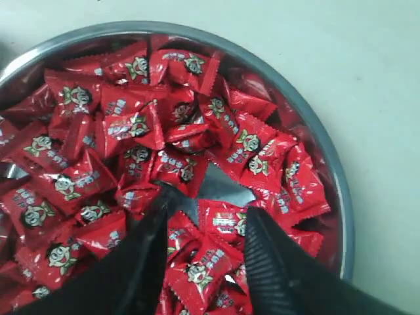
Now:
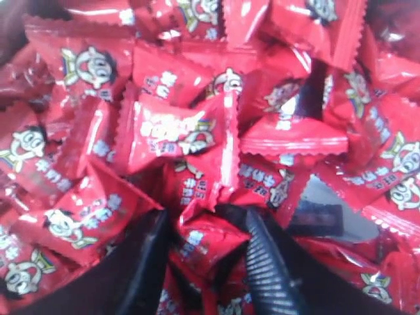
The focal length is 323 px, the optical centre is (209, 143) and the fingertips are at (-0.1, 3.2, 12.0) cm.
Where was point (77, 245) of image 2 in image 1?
[67, 197]
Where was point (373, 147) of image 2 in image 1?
[229, 136]
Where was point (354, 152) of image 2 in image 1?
[220, 139]
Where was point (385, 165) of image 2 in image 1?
[240, 147]
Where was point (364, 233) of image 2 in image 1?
[248, 198]
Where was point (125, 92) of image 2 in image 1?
[96, 110]
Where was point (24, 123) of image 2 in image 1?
[39, 132]
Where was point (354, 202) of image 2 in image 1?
[232, 174]
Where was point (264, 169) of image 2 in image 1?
[175, 158]
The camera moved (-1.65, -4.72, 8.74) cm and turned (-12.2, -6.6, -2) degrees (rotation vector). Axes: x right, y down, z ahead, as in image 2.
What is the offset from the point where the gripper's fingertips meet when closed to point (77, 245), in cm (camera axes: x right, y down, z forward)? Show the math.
Same point in image 1: (67, 197)
Lens distortion: small
With the camera's turn undone = (67, 197) rotated by (12.2, 6.6, 2) degrees = (110, 123)
Shift in y = 123 − 245 = -122 px
Pixels from centre = 123 − 143 = -20 px
Depth = (focal length × move down − pixels from centre × move ahead) ÷ shift = (323 × (-4.72) − (-20) × 8.74) ÷ (-122) = (-1524.56 − (-174.8)) ÷ (-122) = -1349.76 ÷ (-122) = 11.1 cm
Right of the camera = (x − centre x) × depth ÷ focal length = (77 − 209) × 11.1 ÷ 323 = -4.5 cm
Down from the camera = (y − centre y) × depth ÷ focal length = (245 − 143) × 11.1 ÷ 323 = 3.5 cm
From the fingertips = (right, down, depth) − fingertips = (-4.5, 3.5, 11.1) − (-0.1, 3.2, 12.0) = (-4.4, 0.3, -0.9) cm
Between the fingers? maybe
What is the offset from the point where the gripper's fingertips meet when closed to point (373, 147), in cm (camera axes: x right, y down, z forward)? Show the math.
Same point in image 1: (229, 136)
Lens distortion: small
With the camera's turn undone = (229, 136) rotated by (12.2, 6.6, 2) degrees = (270, 67)
Shift in x = 270 − 373 = -103 px
Pixels from centre = 270 − 209 = 61 px
Depth = (focal length × move right − pixels from centre × move ahead) ÷ shift = (323 × (-1.65) − 61 × 8.74) ÷ (-103) = (-532.95 − 533.14) ÷ (-103) = -1066.09 ÷ (-103) = 10.4 cm
Right of the camera = (x − centre x) × depth ÷ focal length = (373 − 209) × 10.4 ÷ 323 = 5.3 cm
Down from the camera = (y − centre y) × depth ÷ focal length = (147 − 143) × 10.4 ÷ 323 = 0.1 cm
From the fingertips = (right, down, depth) − fingertips = (5.3, 0.1, 10.4) − (-0.1, 3.2, 12.0) = (5.4, -3.1, -1.6) cm
Between the fingers? no
